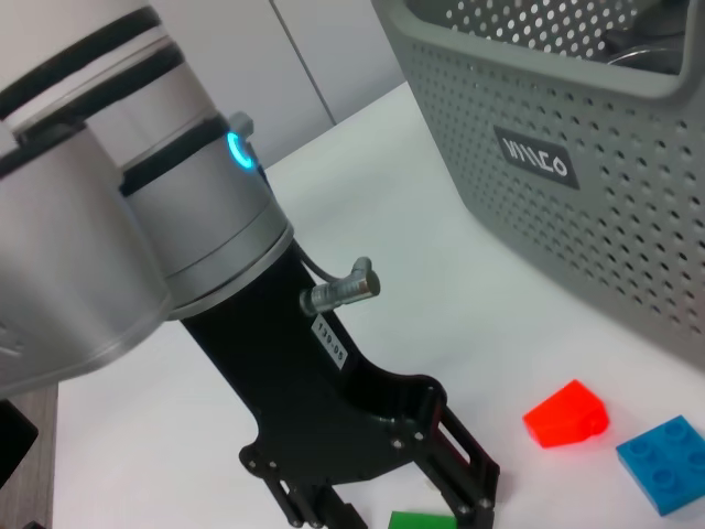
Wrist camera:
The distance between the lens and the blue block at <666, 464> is 0.27m.
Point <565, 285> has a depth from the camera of 0.36m.
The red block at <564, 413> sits 0.30m from the camera.
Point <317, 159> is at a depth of 0.64m.
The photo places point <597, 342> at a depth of 0.34m.
